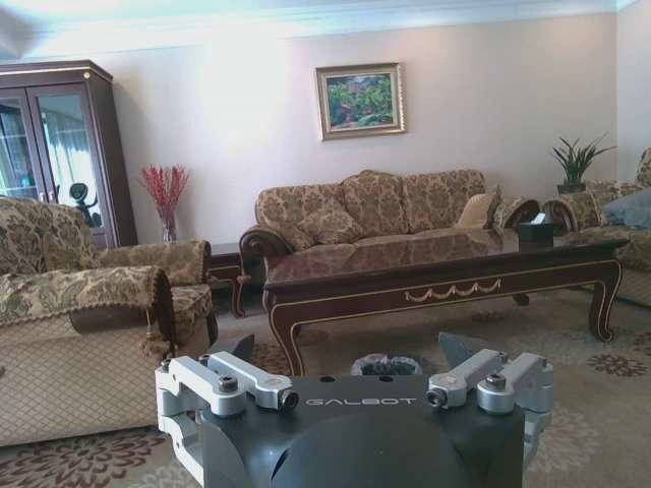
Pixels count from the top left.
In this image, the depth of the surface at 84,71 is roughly 307 cm.
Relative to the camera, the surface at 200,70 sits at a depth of 358 cm.
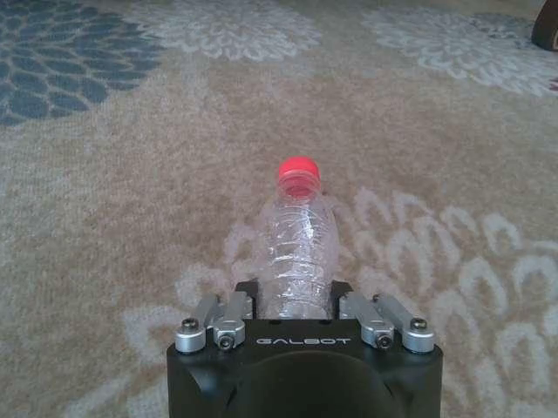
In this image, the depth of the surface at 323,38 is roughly 61 cm.
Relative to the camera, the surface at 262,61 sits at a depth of 51 cm.
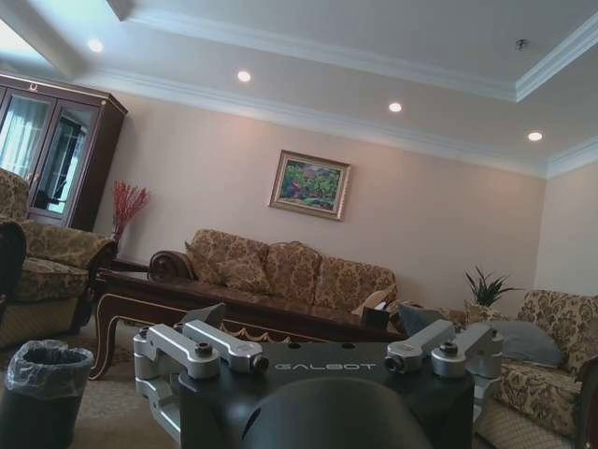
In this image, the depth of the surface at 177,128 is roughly 410 cm.
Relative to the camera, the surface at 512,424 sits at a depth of 175 cm.
